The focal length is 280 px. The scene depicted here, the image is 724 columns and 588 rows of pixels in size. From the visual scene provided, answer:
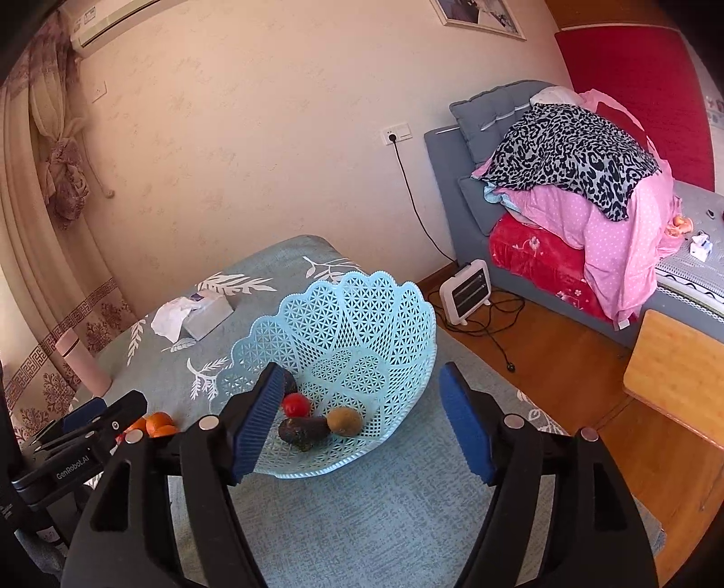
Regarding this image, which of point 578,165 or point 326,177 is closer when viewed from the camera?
point 578,165

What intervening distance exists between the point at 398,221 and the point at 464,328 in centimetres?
65.2

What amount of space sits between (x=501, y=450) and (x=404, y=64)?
1.711 meters

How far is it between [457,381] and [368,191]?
133.8cm

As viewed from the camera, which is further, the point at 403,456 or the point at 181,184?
the point at 181,184

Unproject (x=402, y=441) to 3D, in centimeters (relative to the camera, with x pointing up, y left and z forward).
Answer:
(-10.7, -3.2, 18.4)

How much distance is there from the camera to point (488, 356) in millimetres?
1100

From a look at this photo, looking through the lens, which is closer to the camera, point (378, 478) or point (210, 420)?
point (210, 420)

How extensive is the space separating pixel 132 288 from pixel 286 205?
0.842 meters

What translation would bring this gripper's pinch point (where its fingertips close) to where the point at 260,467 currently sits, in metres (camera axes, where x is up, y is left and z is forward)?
(-0.080, 0.068, 0.025)

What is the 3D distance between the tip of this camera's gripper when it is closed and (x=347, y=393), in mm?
124

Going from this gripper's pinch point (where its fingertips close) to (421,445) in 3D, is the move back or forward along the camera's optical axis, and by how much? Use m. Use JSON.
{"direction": "forward", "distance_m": 0.045}

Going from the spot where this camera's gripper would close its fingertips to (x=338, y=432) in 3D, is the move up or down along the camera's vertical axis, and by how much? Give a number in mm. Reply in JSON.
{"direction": "down", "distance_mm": 68}

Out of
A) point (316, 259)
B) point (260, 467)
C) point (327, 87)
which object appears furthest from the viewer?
point (327, 87)

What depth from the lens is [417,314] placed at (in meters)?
0.231

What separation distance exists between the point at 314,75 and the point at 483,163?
0.977 m

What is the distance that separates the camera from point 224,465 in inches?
2.39

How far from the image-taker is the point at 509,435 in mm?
66

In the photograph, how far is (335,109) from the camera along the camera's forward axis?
110.5 cm

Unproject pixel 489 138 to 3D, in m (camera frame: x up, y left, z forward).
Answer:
(0.842, -0.697, 1.186)

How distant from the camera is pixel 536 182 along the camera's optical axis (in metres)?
0.933

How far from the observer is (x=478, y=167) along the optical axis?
1.291 metres

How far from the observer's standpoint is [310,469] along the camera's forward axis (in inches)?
5.74

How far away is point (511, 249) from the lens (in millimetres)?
1172

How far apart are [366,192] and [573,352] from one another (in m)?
1.218

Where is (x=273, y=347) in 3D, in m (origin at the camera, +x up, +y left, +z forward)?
(-0.058, 0.095, 0.301)

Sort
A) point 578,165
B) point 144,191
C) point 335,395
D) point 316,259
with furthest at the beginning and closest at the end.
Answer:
1. point 144,191
2. point 578,165
3. point 316,259
4. point 335,395
